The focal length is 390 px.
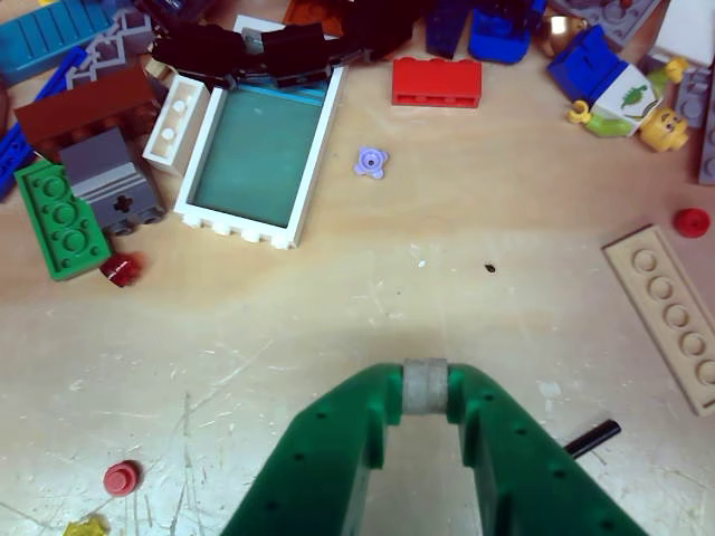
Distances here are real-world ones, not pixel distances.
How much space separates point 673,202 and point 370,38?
0.135 meters

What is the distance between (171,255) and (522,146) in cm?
14.5

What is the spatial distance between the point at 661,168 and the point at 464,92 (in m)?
0.086

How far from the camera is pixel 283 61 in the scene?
0.142 metres

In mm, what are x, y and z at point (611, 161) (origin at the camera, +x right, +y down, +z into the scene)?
(103, -45, 156)

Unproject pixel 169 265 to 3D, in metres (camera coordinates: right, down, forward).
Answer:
(-0.071, -0.003, 0.149)

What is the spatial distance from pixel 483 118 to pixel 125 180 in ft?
0.456

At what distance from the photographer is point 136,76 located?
14.2 cm

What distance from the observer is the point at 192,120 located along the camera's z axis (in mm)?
146

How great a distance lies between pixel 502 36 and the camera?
155 mm

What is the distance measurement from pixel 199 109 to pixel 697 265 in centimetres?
20.0

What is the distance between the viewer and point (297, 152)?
0.496 feet

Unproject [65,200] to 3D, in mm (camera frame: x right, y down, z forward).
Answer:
(-110, -28, 147)

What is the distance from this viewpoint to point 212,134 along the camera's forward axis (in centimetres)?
15.1

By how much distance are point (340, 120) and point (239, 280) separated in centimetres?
7.6

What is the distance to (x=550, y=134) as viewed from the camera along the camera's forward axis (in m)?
0.158

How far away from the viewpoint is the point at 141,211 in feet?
0.466

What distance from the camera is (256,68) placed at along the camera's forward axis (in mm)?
144
